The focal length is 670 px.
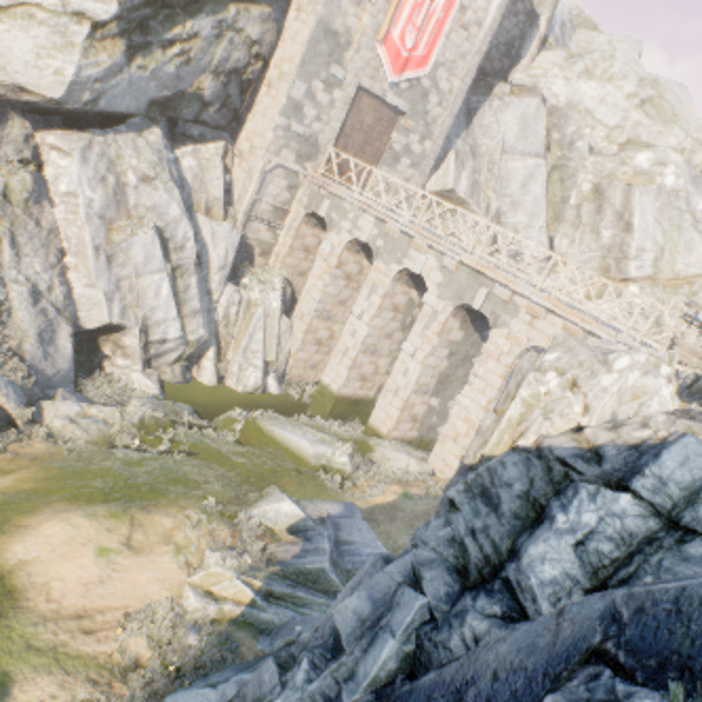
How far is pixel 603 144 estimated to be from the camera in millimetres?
37452

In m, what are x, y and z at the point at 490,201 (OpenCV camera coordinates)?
(7.31, -7.79, 34.51)

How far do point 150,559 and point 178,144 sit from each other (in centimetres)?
1724

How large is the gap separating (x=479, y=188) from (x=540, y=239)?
4371mm

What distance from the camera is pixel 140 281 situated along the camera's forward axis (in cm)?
2274

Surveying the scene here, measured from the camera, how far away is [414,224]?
78.9 feet

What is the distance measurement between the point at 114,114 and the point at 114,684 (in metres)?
18.0

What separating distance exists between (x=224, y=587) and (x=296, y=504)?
138 inches

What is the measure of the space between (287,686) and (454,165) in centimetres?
2909

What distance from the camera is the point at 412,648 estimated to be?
24.3ft

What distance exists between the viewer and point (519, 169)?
3507 centimetres

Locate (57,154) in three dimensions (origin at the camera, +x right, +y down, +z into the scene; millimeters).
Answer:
(-9007, -6099, 21471)

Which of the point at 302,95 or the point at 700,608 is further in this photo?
the point at 302,95

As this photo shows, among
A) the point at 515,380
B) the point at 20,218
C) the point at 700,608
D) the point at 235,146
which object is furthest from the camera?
the point at 235,146

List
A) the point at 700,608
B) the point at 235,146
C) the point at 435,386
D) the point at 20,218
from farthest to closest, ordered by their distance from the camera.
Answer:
the point at 235,146 → the point at 435,386 → the point at 20,218 → the point at 700,608

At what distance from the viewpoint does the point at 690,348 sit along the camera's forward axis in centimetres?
1112

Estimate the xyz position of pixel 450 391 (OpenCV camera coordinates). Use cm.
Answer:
(373, 146, 2474)

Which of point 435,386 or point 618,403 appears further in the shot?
point 435,386

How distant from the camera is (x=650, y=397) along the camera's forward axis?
9.36 metres

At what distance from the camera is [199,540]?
1441cm

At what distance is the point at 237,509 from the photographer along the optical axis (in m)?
16.0

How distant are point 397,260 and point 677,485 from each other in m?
18.0

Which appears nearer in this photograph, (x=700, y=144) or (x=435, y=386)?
(x=435, y=386)
